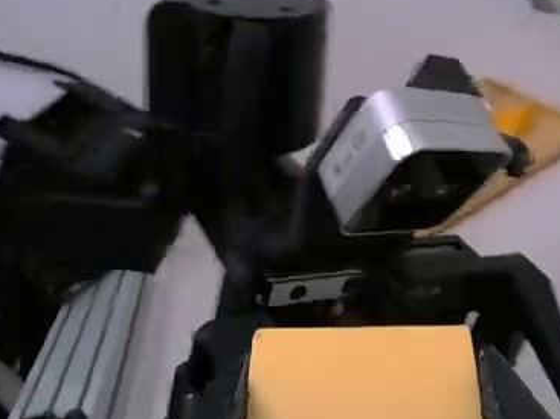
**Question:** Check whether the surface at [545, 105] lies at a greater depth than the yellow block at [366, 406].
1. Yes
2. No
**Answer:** 1. Yes

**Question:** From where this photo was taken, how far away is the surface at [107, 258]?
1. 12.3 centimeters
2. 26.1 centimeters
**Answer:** 2. 26.1 centimeters

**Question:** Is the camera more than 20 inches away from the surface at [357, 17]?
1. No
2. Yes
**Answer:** 2. Yes

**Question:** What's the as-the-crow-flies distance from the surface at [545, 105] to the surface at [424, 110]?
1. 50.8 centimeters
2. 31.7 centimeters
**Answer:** 1. 50.8 centimeters

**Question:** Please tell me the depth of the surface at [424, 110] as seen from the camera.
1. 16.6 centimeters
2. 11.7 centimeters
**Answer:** 1. 16.6 centimeters

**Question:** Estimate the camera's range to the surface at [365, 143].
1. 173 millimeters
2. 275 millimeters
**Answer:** 1. 173 millimeters

